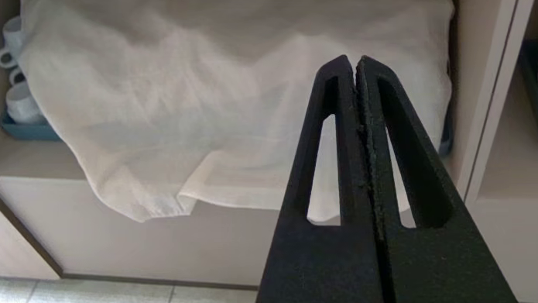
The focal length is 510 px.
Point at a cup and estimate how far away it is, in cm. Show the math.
Pixel: (6, 57)
Opposite edges: (4, 68), (17, 16)
Apparent size = sqrt((17 - 4)^2 + (68 - 16)^2) = 54 px
True size: about 9.9 cm
Depth = focal length * true size / apparent size = 510 * 9.9 / 54 = 93.5 cm
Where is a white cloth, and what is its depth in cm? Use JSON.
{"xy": [172, 65], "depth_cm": 79.0}
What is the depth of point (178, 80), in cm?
79.6
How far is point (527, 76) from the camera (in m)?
0.931
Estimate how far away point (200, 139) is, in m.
0.845
